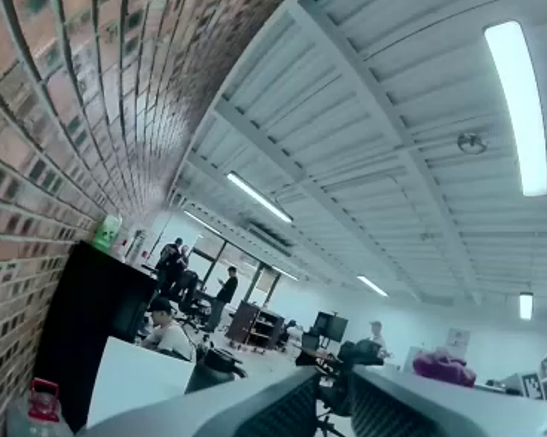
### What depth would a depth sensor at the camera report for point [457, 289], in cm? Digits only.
334

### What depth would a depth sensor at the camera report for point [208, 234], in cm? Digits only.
508

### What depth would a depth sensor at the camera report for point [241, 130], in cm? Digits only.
266

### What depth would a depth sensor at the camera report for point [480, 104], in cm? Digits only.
117

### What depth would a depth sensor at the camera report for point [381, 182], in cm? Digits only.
244

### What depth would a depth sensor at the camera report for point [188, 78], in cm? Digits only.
96

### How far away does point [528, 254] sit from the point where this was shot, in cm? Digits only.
177

